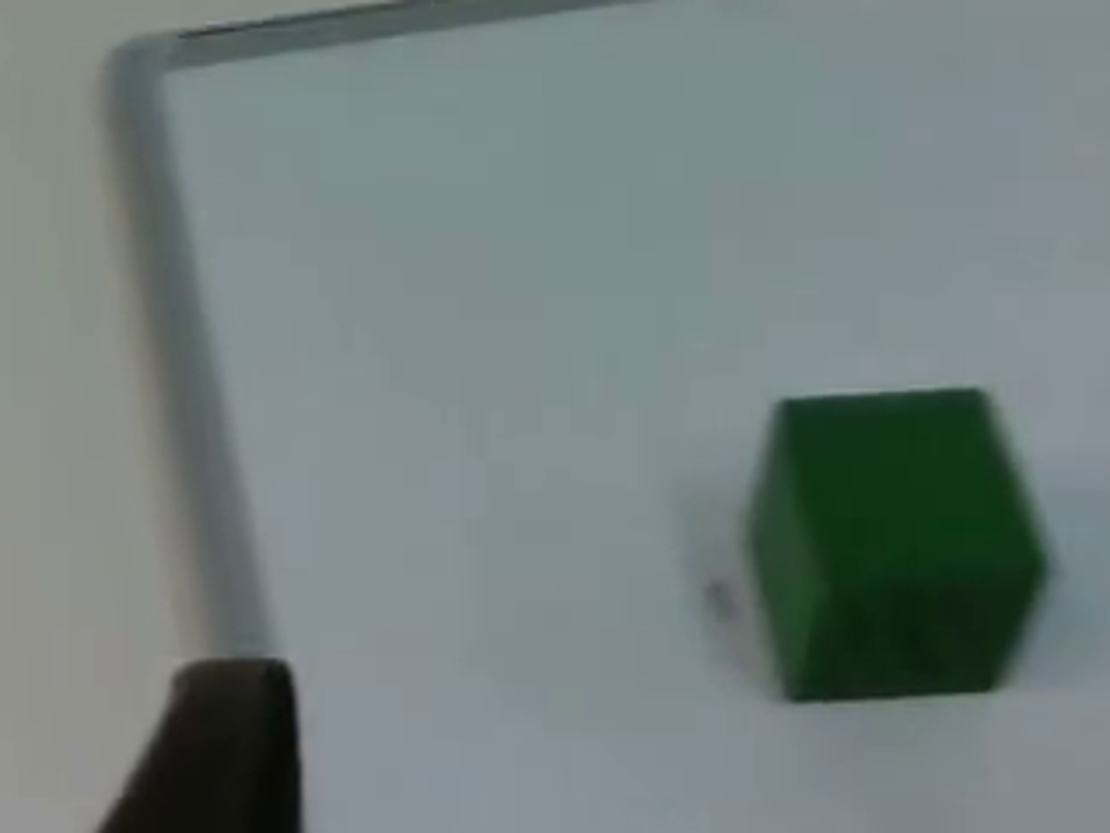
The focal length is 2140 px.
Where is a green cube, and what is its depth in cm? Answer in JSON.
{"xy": [891, 544], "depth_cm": 45.5}
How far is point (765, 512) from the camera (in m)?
0.494
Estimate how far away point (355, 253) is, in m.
0.592
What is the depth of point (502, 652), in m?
0.498
